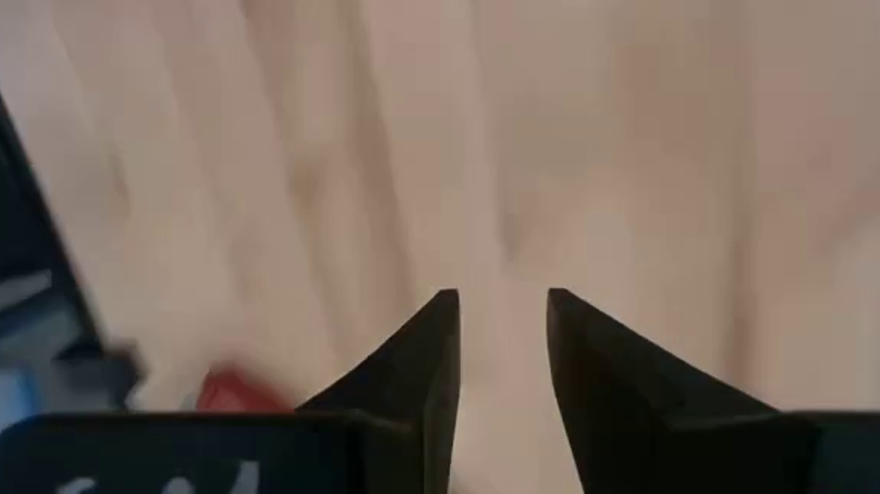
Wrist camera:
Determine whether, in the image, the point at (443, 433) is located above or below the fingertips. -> below
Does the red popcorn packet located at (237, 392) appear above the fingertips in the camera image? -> no
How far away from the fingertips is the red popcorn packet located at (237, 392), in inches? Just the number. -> 8.0
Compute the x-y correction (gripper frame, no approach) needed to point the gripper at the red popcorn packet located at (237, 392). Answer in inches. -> left 5.0, down 4.6
